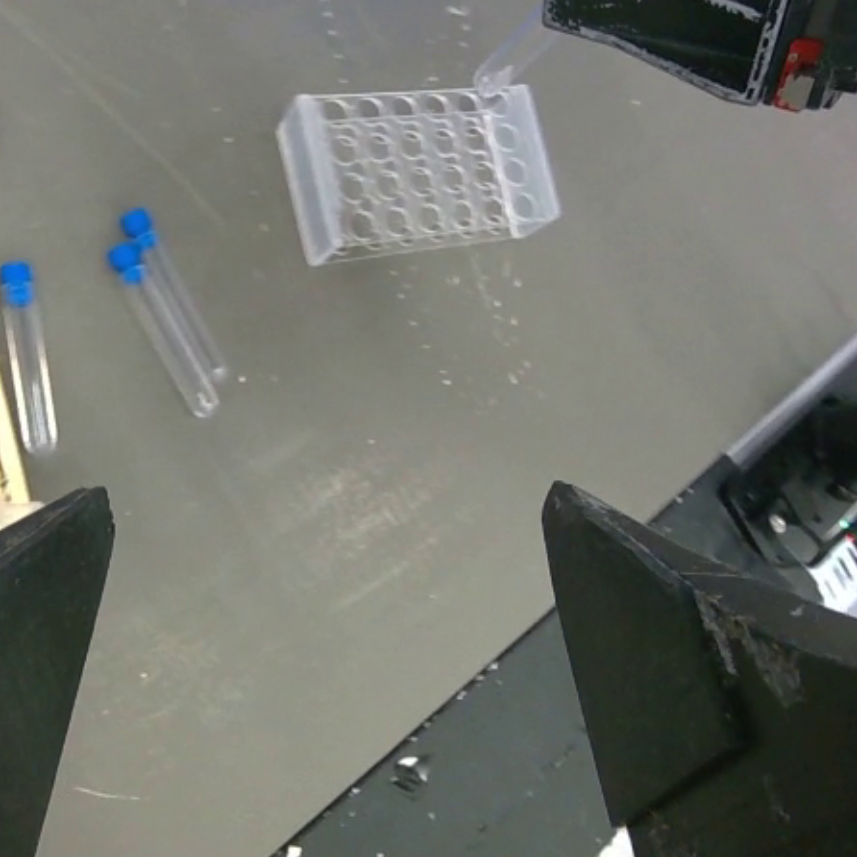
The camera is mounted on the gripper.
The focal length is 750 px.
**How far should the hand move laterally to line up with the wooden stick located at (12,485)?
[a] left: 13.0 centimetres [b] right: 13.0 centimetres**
[a] left: 13.0 centimetres

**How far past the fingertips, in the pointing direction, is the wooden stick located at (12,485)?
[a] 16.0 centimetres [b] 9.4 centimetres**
[b] 9.4 centimetres

